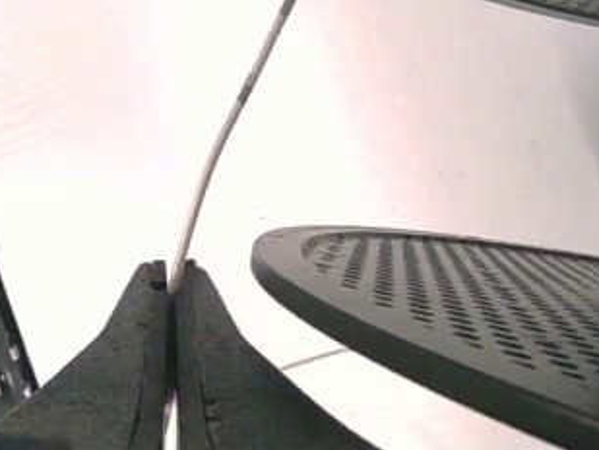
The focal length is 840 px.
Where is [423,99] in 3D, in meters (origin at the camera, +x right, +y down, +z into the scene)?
(0.038, -0.040, 0.271)

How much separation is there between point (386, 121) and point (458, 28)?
37mm

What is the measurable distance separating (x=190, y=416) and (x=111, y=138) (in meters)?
0.254

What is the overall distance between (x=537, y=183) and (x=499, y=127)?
0.067 feet

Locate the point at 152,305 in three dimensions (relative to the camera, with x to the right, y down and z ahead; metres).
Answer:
(-0.021, 0.011, 0.118)

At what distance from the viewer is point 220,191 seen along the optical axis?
0.307 metres

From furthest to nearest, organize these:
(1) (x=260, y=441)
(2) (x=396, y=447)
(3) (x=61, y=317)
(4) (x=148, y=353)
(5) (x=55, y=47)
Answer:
(3) (x=61, y=317)
(5) (x=55, y=47)
(2) (x=396, y=447)
(4) (x=148, y=353)
(1) (x=260, y=441)

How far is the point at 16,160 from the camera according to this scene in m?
0.345

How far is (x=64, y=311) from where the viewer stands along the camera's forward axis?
349 millimetres

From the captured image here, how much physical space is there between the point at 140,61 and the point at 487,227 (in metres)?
0.139

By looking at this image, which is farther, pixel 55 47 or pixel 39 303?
pixel 39 303

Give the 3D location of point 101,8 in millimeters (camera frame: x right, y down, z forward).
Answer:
(-77, -84, 314)

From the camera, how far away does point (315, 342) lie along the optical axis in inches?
11.90

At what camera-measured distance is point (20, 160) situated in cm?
34.4

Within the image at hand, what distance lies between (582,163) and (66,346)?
0.710ft

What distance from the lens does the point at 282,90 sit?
0.951ft

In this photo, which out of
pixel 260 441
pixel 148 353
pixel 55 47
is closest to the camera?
pixel 260 441

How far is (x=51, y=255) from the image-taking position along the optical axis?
34.6 centimetres

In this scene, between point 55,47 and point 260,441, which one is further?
point 55,47

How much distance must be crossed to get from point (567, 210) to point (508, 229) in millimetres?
18

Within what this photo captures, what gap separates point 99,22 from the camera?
0.315 meters

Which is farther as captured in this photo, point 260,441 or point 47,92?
point 47,92

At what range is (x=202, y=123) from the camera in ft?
1.002
